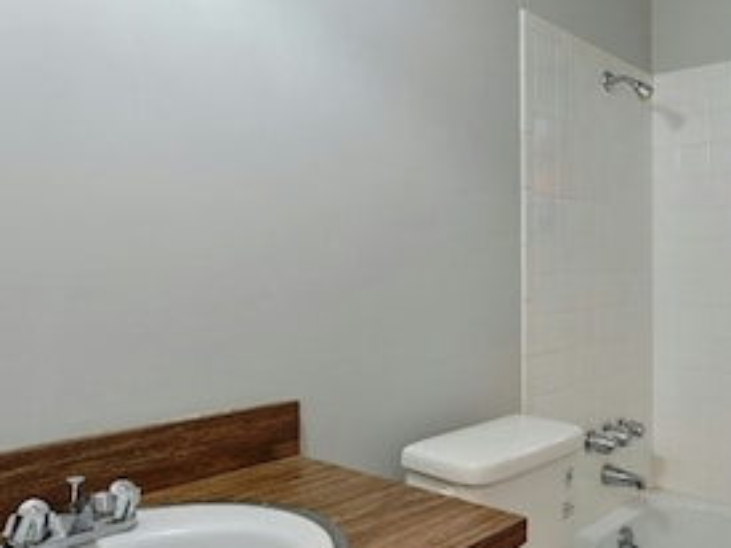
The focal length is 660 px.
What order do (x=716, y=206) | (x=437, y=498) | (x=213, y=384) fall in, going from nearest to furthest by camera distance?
(x=437, y=498) < (x=213, y=384) < (x=716, y=206)

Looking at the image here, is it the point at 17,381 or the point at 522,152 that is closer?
the point at 17,381

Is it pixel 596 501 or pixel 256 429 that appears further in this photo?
pixel 596 501

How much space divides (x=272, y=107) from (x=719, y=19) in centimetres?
169

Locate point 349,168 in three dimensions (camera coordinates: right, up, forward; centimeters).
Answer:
(-1, 21, 137)

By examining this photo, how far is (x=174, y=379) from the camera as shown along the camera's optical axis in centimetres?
115

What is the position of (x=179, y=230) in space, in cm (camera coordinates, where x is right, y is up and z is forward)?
(-28, 7, 116)

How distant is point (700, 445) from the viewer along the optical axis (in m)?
2.11

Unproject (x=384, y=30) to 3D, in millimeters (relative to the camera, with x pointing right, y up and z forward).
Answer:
(56, 519, 1421)

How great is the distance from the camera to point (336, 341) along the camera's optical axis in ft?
4.45

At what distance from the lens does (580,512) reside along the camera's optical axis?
186cm

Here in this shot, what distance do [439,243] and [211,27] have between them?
0.65 meters

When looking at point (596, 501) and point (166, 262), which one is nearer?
point (166, 262)

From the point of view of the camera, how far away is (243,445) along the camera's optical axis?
121cm

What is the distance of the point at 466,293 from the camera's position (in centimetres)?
160

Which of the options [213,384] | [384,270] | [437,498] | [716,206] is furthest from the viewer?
[716,206]

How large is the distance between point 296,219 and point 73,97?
15.8 inches

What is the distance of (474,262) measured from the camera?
161 centimetres

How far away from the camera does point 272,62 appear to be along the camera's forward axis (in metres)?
1.26

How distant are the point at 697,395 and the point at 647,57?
4.03ft

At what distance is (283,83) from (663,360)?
168 centimetres

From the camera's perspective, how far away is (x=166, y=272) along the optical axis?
1.15m

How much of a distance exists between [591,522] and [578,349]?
0.52 meters
